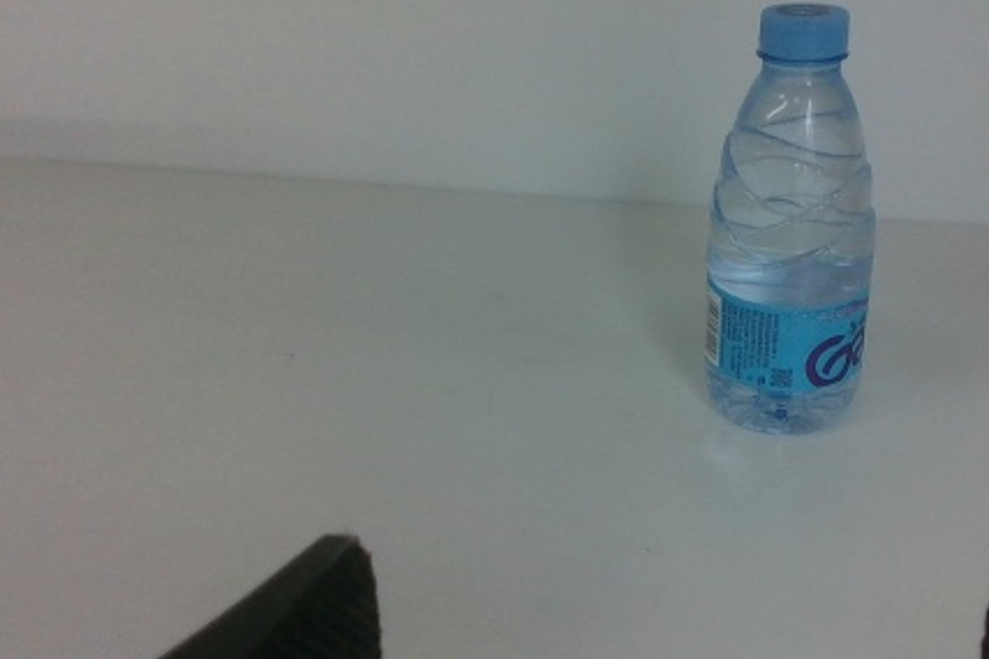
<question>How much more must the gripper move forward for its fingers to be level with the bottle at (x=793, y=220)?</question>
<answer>about 27.2 cm</answer>
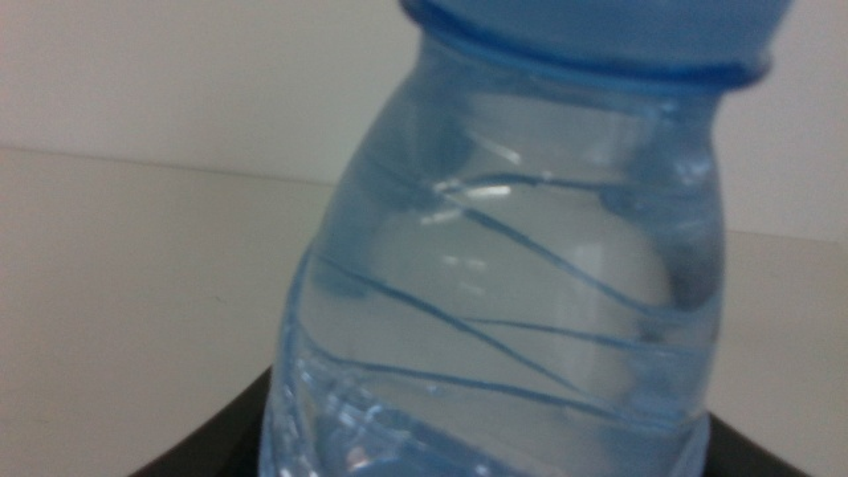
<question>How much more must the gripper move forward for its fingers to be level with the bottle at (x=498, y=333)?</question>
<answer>about 10.9 cm</answer>
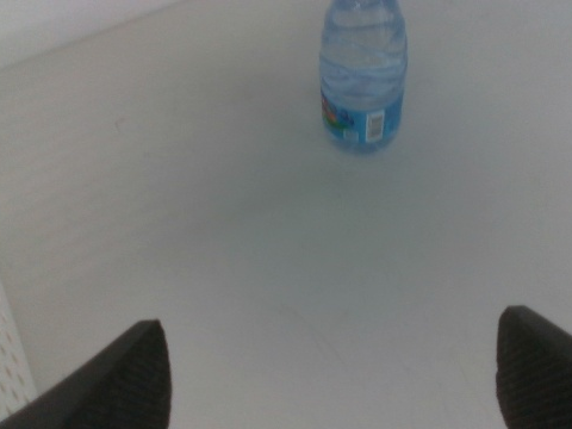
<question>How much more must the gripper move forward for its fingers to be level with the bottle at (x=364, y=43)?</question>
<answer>about 27.5 cm</answer>
